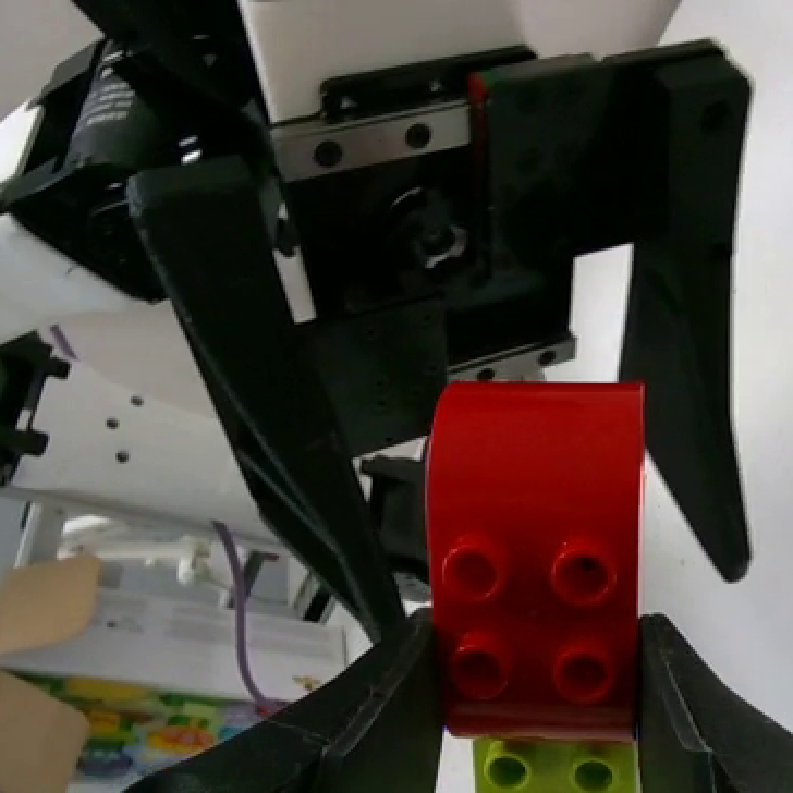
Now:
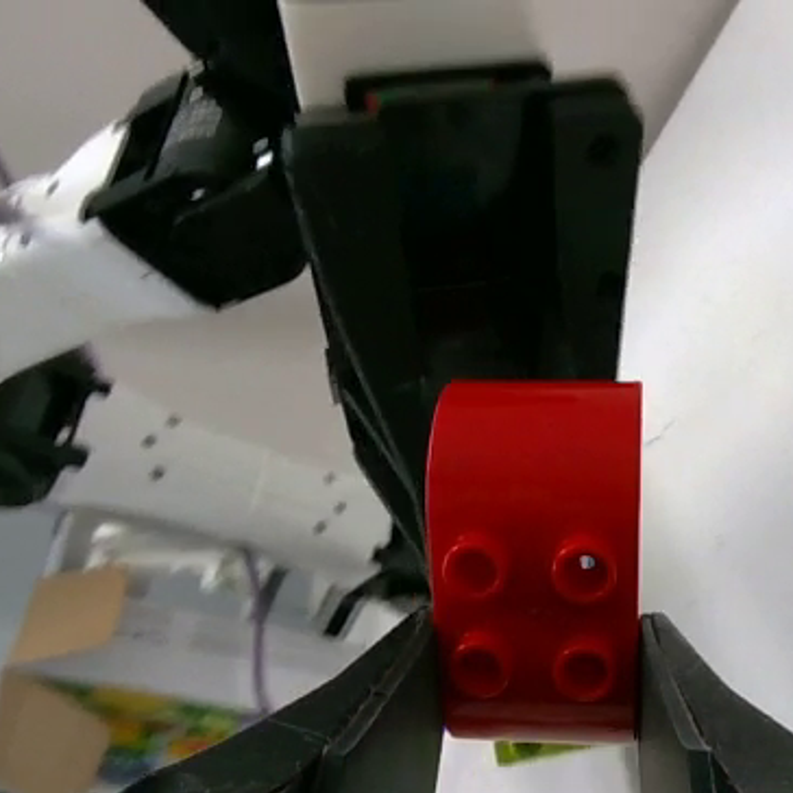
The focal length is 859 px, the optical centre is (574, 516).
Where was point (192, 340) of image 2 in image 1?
[158, 319]
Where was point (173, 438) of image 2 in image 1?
[137, 420]
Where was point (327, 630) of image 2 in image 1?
[307, 616]
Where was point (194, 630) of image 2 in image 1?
[172, 617]
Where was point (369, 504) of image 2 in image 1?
hidden
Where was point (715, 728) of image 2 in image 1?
on the gripper
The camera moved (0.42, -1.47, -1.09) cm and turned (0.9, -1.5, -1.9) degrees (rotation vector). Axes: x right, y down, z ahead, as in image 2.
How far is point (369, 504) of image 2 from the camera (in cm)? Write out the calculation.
Same point in image 1: hidden, so can't triangulate
Estimated depth ≈ 57.7 cm
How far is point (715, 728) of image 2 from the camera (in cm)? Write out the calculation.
Same point in image 1: it moves with the camera, so can't triangulate
Estimated depth ≈ 9.1 cm
